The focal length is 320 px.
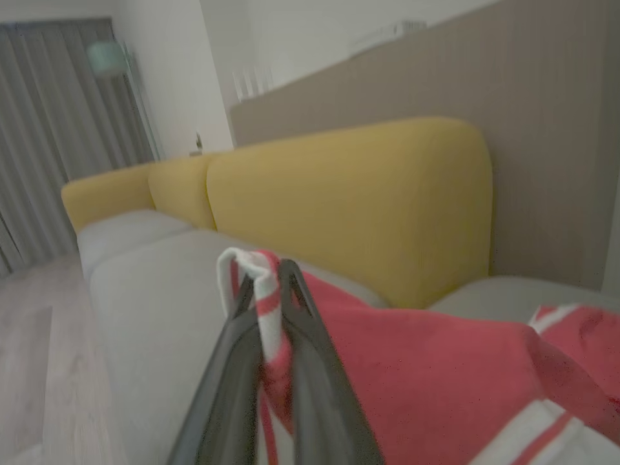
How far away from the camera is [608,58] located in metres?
0.604

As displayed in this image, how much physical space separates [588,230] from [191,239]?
4.045 feet

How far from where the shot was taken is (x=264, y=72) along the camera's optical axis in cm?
178.9

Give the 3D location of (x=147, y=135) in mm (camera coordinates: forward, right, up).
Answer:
(3215, -1731, 1037)

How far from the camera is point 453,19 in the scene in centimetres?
77.7

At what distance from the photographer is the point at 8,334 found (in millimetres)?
1438

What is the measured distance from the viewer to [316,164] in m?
0.848

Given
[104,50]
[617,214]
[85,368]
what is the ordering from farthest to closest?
[104,50] > [85,368] > [617,214]

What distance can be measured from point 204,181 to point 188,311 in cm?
96.2

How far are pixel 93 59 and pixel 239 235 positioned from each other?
2347 mm

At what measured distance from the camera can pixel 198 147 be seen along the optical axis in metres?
2.187

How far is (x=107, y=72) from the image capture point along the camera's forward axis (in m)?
2.525

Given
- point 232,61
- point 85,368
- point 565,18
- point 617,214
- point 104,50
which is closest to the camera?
point 565,18

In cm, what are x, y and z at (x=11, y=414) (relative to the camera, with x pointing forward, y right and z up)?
(90.8, -102.3, -63.0)

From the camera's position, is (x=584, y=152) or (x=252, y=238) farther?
(x=252, y=238)

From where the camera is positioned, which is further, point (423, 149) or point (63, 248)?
point (63, 248)

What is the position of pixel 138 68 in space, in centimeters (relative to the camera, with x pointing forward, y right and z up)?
(268.2, -152.8, 147.1)

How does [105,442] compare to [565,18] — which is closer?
[565,18]

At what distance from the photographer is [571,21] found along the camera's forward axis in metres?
0.624

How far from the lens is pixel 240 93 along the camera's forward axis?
171.7 centimetres

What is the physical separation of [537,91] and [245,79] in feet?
4.563

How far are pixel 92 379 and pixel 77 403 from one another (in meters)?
0.117

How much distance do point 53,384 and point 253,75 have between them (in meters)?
1.726
